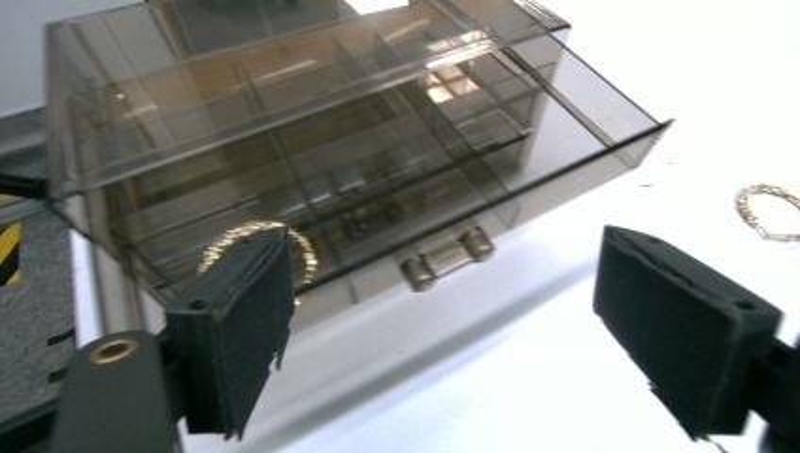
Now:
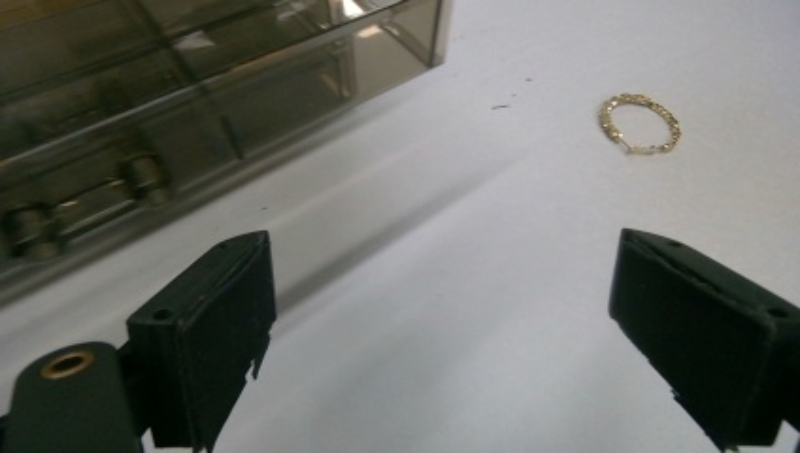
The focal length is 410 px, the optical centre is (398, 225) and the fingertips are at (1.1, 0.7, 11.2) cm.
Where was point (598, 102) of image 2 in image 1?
[737, 190]
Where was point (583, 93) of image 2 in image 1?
[723, 180]
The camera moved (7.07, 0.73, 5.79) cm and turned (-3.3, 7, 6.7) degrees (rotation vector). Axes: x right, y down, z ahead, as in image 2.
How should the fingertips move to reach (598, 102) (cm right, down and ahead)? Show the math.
Same point in image 1: (737, 190)
Lens distortion: small
Without the rotation = (737, 190) rotated by (3.3, -7, -6.7) degrees = (656, 136)
Shift in x = 656 - 598 = 58 px
Pixels from centre = 656 - 398 = 258 px
Depth = (focal length * move right - pixels from centre * move ahead) / shift = (410 * 7.07 - 258 * 5.79) / 58 = (2898.7 - 1493.82) / 58 = 1404.88 / 58 = 24.2 cm
Right of the camera ≈ 12.0 cm
Down from the camera ≈ -7.4 cm
From the fingertips = (right, down, depth) - fingertips = (12.0, -7.4, 24.2) - (1.1, 0.7, 11.2) = (10.9, -8.1, 13.0) cm
Is that point where the fingertips would close? no
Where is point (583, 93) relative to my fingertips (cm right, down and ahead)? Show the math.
Same point in image 1: (723, 180)
Lens distortion: small
Without the rotation = (723, 180) rotated by (3.3, -7, -6.7) degrees = (643, 128)
Shift in x = 643 - 583 = 60 px
Pixels from centre = 643 - 398 = 245 px
Depth = (focal length * move right - pixels from centre * move ahead) / shift = (410 * 7.07 - 245 * 5.79) / 60 = (2898.7 - 1418.55) / 60 = 1480.15 / 60 = 24.7 cm
Right of the camera ≈ 11.3 cm
Down from the camera ≈ -8.0 cm
From the fingertips = (right, down, depth) - fingertips = (11.3, -8.0, 24.7) - (1.1, 0.7, 11.2) = (10.2, -8.7, 13.5) cm
Is that point where the fingertips would close? no
